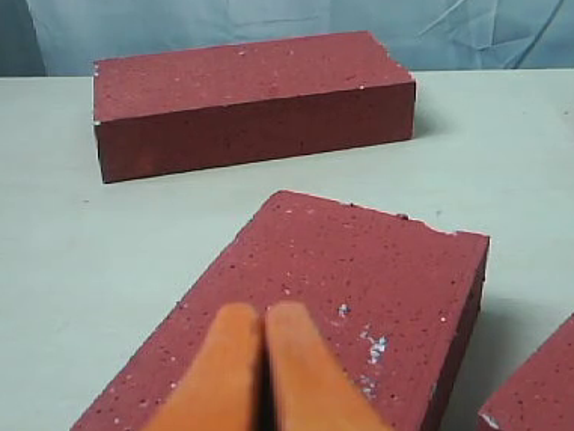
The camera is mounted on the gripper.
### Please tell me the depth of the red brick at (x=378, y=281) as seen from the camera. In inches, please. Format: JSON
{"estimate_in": 14.1}

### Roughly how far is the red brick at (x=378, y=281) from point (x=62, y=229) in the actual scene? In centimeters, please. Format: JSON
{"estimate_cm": 23.3}

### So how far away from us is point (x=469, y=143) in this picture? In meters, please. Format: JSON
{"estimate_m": 0.567}

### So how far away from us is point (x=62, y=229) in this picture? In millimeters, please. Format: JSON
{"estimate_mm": 487}

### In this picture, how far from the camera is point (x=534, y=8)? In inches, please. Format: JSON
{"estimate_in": 27.5}

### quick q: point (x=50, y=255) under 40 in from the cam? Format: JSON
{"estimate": true}

